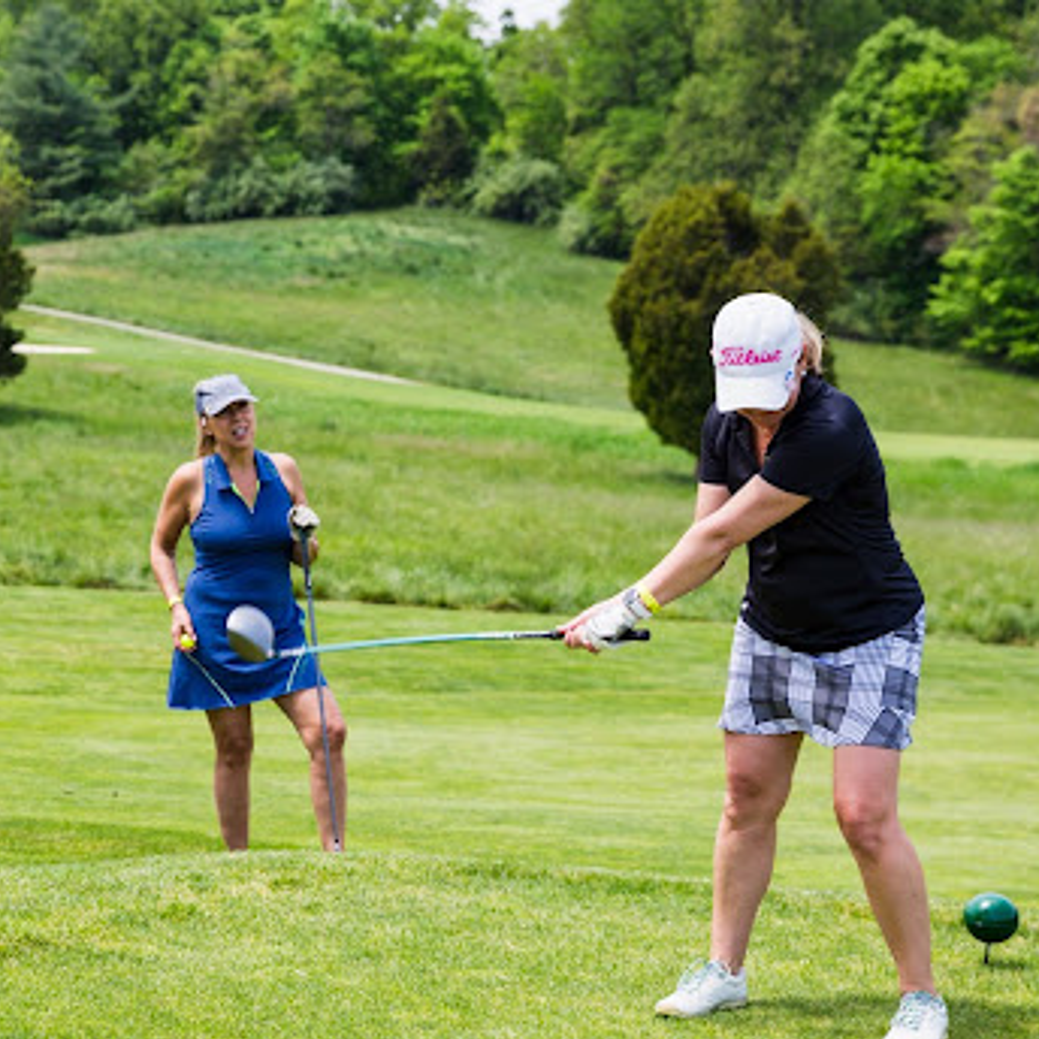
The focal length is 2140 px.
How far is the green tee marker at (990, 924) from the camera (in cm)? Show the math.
Edges: (993, 892), (984, 964)
Real size parallel to the image plane ≈ 23.7 cm
Size in the image = √((993 - 984)² + (964 - 892)²) = 73 px
Depth = focal length · real size / size in the image = 2140 · 23.7 / 73 = 694.8 cm
